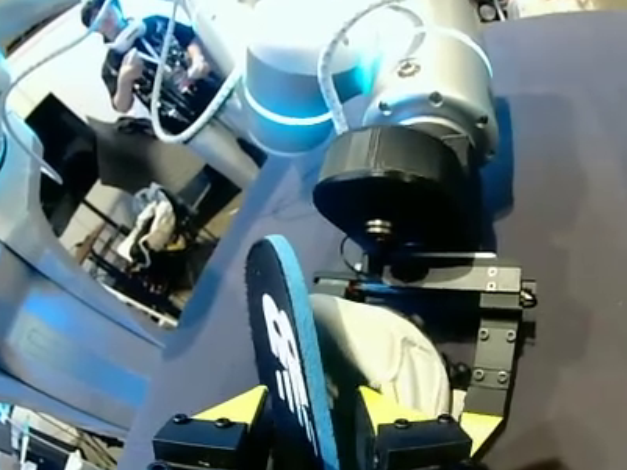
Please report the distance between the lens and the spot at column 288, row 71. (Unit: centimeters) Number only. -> 23.2
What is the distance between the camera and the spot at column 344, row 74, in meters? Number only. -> 0.247
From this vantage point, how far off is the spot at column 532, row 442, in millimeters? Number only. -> 122
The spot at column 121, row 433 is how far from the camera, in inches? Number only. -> 23.5
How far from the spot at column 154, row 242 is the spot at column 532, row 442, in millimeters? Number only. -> 2042
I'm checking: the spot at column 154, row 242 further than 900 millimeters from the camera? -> Yes.
